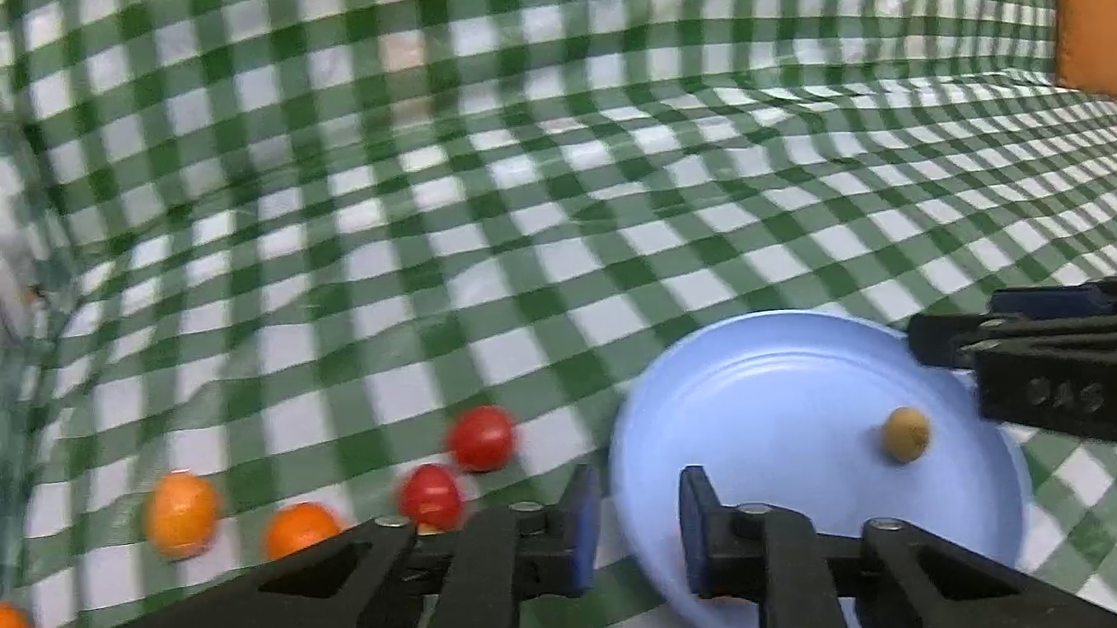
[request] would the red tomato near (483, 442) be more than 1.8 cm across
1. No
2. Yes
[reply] 2
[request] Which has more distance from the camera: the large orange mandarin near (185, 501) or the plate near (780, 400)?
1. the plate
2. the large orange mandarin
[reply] 1
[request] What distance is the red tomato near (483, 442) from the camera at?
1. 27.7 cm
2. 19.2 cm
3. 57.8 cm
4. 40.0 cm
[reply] 1
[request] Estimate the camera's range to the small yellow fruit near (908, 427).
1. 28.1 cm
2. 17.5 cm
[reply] 1
